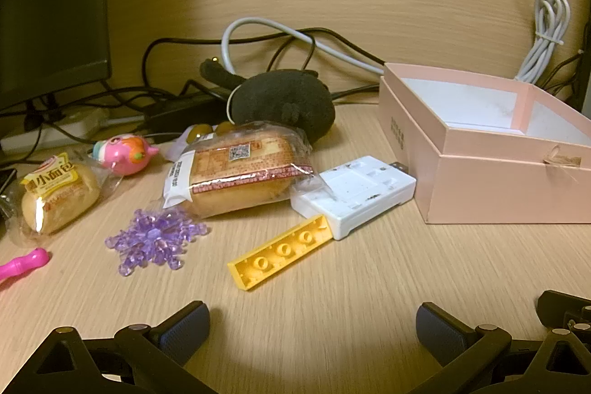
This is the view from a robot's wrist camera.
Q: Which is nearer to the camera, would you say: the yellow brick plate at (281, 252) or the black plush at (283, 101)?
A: the yellow brick plate
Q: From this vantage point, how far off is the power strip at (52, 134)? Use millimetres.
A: 344mm
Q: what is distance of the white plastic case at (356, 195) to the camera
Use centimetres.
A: 21.3cm
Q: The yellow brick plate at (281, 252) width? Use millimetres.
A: 18mm
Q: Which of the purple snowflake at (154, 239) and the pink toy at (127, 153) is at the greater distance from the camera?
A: the pink toy
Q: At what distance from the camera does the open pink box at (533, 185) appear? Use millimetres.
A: 197mm
